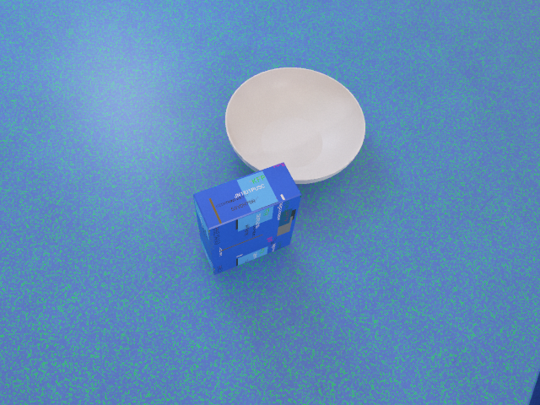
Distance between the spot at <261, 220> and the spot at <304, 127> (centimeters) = 15
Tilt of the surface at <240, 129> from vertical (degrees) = 52
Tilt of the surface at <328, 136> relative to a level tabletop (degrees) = 26
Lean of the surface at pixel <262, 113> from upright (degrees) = 60
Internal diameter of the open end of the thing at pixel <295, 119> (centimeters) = 12
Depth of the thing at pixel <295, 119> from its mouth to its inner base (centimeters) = 3
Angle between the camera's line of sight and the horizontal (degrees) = 62
